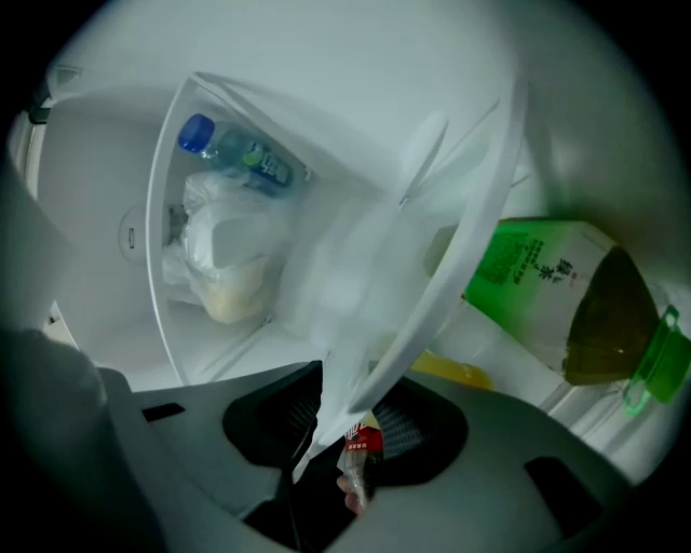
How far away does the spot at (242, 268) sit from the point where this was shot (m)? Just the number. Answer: 0.239
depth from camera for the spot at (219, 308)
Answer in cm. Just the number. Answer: 23.7
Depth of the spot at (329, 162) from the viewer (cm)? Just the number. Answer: 21.8
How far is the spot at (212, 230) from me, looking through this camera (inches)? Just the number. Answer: 6.2
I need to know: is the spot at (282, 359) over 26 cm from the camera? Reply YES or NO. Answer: YES
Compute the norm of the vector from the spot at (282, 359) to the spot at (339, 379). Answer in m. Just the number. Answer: 0.141
